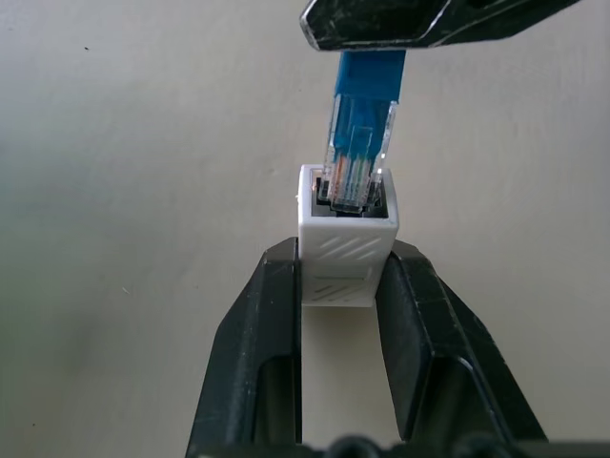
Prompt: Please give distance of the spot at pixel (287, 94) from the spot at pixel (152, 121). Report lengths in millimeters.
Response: Somewhere around 41 mm.

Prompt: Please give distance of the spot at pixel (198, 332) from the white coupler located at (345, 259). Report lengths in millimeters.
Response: Somewhere around 41 mm.

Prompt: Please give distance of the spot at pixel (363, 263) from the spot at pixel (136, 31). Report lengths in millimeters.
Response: Somewhere around 102 mm.

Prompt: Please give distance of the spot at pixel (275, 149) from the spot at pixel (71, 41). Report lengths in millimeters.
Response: Somewhere around 73 mm.

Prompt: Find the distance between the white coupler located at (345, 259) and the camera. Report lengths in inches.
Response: Its depth is about 3.3 in.

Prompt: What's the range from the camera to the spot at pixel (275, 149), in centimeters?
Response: The spot at pixel (275, 149) sits about 11.0 cm away.

